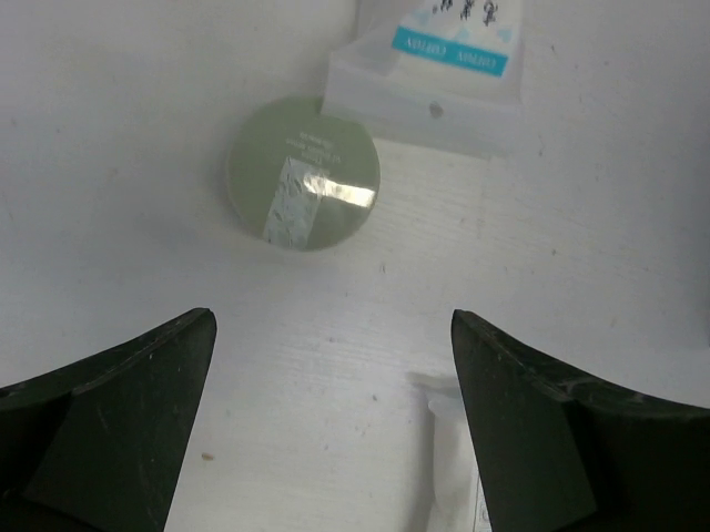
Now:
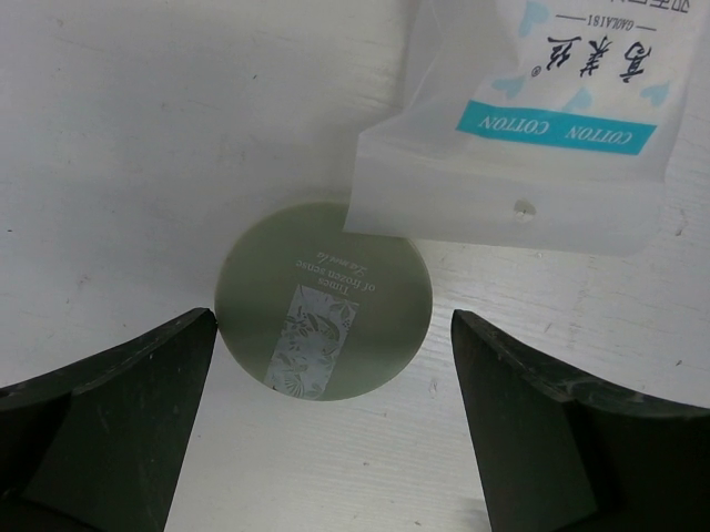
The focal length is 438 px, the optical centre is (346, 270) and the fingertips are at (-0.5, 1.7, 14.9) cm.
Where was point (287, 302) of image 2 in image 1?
[279, 170]
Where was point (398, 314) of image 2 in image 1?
[357, 181]
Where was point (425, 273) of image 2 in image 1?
[374, 151]
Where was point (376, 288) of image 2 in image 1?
[341, 160]
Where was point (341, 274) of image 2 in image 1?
[317, 148]
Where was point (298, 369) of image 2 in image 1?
[288, 224]
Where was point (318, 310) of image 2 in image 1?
[301, 177]
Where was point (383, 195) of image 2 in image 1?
[346, 93]
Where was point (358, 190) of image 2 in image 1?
[330, 89]
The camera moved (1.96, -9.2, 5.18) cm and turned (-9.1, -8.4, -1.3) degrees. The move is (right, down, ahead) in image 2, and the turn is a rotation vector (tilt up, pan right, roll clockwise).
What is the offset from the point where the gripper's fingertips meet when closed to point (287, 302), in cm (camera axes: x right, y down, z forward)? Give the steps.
Same point in image 1: (279, 170)
Lens distortion: small
Corrected for the turn = (279, 170) rotated by (9.1, 8.4, 1.3) degrees = (345, 94)
Shift in y = 94 - 302 = -208 px
Pixels from centre = 94 - 270 = -176 px
Depth = (focal length * move down - pixels from centre * move ahead) / shift = (438 * (-9.2) - (-176) * 5.18) / (-208) = (-4029.6 - (-911.68)) / (-208) = -3117.92 / (-208) = 15.0 cm
Right of the camera = (x - centre x) * depth / focal length = (287 - 346) * 15.0 / 438 = -2.0 cm
Down from the camera = (y - centre y) * depth / focal length = (302 - 270) * 15.0 / 438 = 1.1 cm
From the fingertips = (right, down, depth) - fingertips = (-2.0, 1.1, 15.0) - (-0.5, 1.7, 14.9) = (-1.5, -0.6, 0.1) cm
If I closed now, would that point be between the fingertips? yes
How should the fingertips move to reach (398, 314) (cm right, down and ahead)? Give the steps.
Same point in image 1: (357, 181)
Lens distortion: small
Corrected for the turn = (357, 181) rotated by (9.1, 8.4, 1.3) degrees = (427, 104)
Shift in y = 104 - 314 = -210 px
Pixels from centre = 104 - 270 = -166 px
Depth = (focal length * move down - pixels from centre * move ahead) / shift = (438 * (-9.2) - (-166) * 5.18) / (-210) = (-4029.6 - (-859.88)) / (-210) = -3169.72 / (-210) = 15.1 cm
Right of the camera = (x - centre x) * depth / focal length = (398 - 346) * 15.1 / 438 = 1.8 cm
Down from the camera = (y - centre y) * depth / focal length = (314 - 270) * 15.1 / 438 = 1.5 cm
From the fingertips = (right, down, depth) - fingertips = (1.8, 1.5, 15.1) - (-0.5, 1.7, 14.9) = (2.3, -0.2, 0.2) cm
If I closed now, would that point be between the fingertips? maybe
